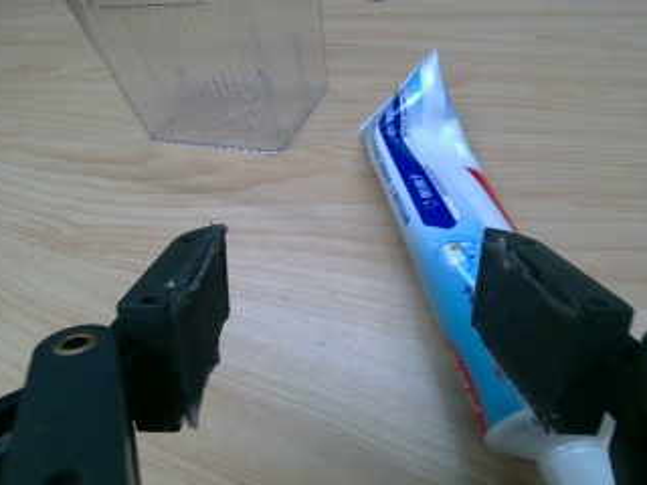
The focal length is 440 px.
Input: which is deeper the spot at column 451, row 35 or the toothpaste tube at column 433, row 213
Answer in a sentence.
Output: The spot at column 451, row 35 is further.
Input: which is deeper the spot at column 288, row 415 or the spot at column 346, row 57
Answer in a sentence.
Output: The spot at column 346, row 57 is further.
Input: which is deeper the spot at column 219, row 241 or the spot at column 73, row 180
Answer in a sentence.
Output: The spot at column 73, row 180 is further.
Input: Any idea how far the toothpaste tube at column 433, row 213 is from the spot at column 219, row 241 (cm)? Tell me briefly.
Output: Best guess: 8.9 centimeters.
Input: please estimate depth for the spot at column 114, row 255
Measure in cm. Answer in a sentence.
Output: It's roughly 21.9 centimeters from the lens.
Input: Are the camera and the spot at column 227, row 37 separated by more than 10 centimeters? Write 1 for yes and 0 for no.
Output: 1
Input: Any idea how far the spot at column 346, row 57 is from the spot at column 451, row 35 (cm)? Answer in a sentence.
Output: The distance is about 7.6 centimeters.
